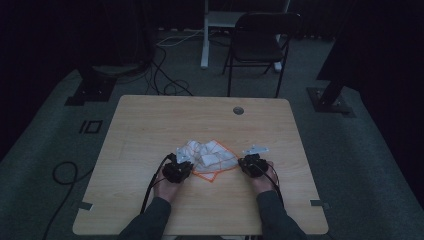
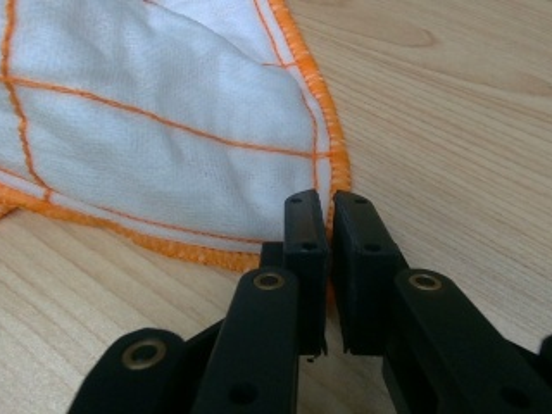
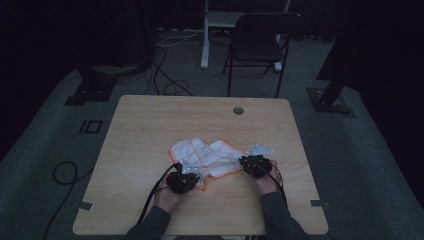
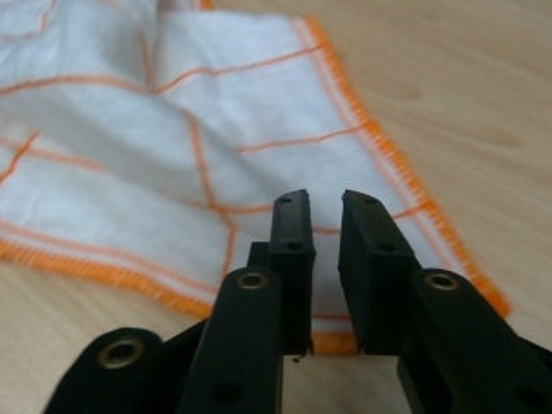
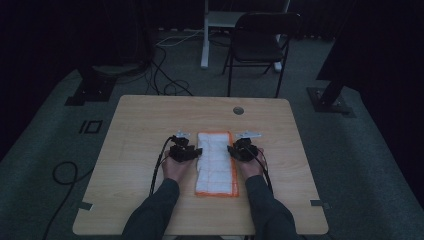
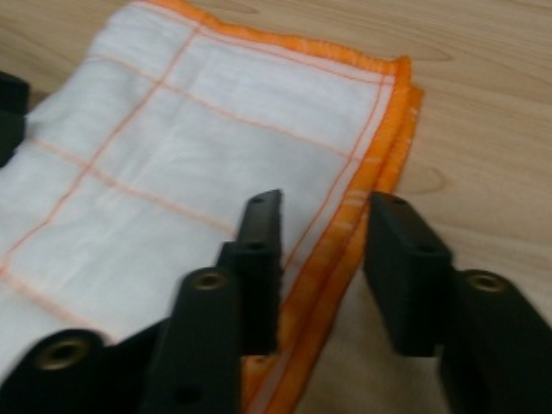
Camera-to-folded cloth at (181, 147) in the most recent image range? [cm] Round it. 14 cm
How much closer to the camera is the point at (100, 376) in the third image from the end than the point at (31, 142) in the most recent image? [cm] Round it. 9 cm
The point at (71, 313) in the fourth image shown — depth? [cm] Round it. 13 cm
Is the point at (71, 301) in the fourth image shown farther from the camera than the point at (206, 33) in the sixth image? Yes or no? no
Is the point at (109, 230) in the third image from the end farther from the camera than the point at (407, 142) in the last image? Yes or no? no
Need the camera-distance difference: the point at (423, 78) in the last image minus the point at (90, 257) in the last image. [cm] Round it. 4 cm
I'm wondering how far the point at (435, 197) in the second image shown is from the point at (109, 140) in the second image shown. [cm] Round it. 11 cm
